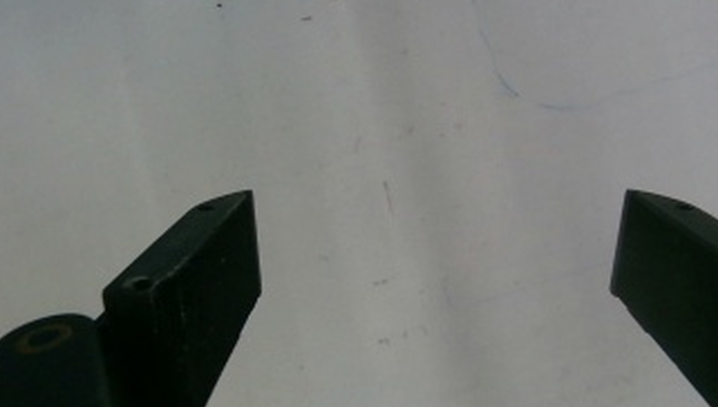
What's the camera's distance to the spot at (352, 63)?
I'd estimate 8.8 inches.

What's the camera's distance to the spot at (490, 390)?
I'd estimate 8.8 inches.

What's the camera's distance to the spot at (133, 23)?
I'd estimate 9.1 inches.

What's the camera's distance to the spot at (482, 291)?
I'd estimate 8.8 inches.

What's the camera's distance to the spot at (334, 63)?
I'd estimate 8.8 inches.

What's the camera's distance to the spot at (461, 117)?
I'd estimate 8.7 inches.

